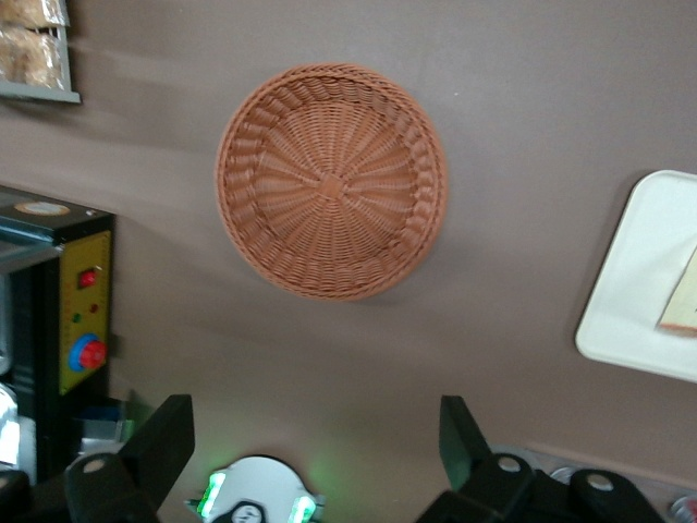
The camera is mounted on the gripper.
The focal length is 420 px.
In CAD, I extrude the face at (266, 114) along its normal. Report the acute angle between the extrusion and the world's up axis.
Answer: Approx. 56°
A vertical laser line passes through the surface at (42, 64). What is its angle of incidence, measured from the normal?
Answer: Approx. 11°
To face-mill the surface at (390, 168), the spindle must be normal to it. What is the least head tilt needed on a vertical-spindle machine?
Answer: Approx. 1°
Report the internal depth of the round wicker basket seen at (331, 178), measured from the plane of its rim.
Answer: Approx. 44 millimeters
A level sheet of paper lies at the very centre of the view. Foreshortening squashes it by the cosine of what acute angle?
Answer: Approx. 18°
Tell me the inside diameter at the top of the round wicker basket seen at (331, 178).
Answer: Approx. 274 millimeters
